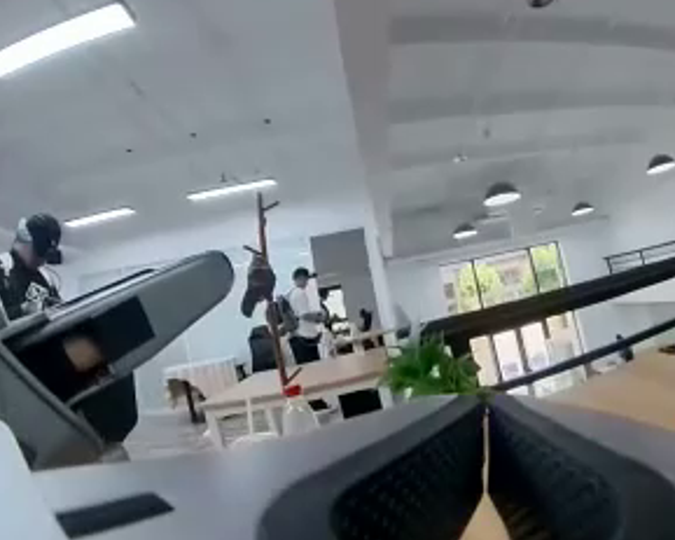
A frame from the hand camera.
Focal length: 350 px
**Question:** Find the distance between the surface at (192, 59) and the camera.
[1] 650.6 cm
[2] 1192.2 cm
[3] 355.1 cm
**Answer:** 3

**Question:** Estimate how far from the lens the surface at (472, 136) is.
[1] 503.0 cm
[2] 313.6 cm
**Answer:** 1

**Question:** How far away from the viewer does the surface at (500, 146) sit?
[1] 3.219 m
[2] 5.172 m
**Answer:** 2

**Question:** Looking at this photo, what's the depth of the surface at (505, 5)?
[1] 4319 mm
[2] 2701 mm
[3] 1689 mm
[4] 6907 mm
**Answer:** 2

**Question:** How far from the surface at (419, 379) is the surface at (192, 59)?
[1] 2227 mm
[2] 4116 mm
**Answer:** 2

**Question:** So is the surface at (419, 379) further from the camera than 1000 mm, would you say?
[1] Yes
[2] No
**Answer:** 2

